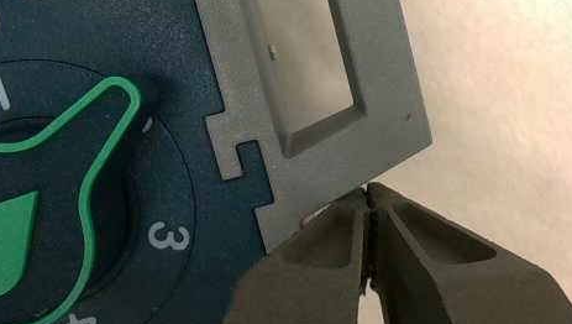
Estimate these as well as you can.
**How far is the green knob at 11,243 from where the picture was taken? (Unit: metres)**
Maybe 0.135 metres.

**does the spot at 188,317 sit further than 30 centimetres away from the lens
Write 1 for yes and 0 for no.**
0

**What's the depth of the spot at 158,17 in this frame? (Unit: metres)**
Roughly 0.132 metres from the viewpoint.

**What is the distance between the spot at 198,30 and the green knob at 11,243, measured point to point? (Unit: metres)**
About 0.068 metres apart.

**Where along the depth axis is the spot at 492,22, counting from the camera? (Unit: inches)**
8.2 inches, roughly.

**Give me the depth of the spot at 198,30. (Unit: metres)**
The depth is 0.132 metres.

